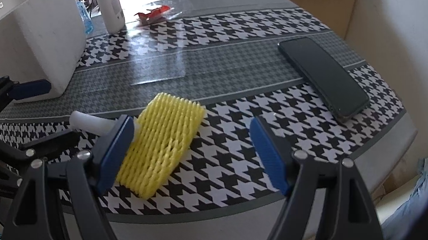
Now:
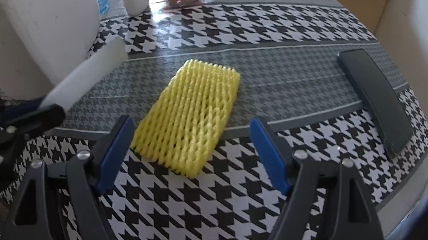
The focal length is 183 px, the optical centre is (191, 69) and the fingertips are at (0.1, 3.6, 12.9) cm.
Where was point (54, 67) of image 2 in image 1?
[54, 70]
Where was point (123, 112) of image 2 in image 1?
[103, 99]
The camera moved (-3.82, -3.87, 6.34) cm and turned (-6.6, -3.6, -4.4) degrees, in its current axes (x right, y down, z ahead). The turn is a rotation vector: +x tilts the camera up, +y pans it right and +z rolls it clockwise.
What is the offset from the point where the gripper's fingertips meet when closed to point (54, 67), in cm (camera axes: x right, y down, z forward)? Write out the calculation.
Same point in image 1: (54, 70)
Lens distortion: too large to triangulate
Estimated depth ≈ 16.6 cm
Right of the camera ≈ -15.8 cm
Down from the camera ≈ -0.2 cm
Offset = (right, down, depth) − fingertips = (-15.8, -0.2, 16.6) − (0.1, 3.6, 12.9) = (-15.9, -3.8, 3.7) cm
Is that point where the fingertips would close? no
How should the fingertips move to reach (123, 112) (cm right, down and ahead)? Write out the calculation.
Same point in image 1: (103, 99)
Lens distortion: large, but it mostly cancels out here
With the camera's turn undone = (103, 99) rotated by (6.6, 3.6, 4.4) degrees = (116, 71)
Parallax in y = 71 − 112 = -41 px
Pixels from centre = 71 − 69 = 2 px
Depth = (focal length × move down − pixels from centre × move ahead) ÷ parallax = (183 × (-3.87) − 2 × 6.34) ÷ (-41) = (-708.21 − 12.68) ÷ (-41) = -720.89 ÷ (-41) = 17.6 cm
Right of the camera ≈ -7.0 cm
Down from the camera ≈ 4.4 cm
Offset = (right, down, depth) − fingertips = (-7.0, 4.4, 17.6) − (0.1, 3.6, 12.9) = (-7.1, 0.8, 4.7) cm
Is that point where the fingertips would close? no
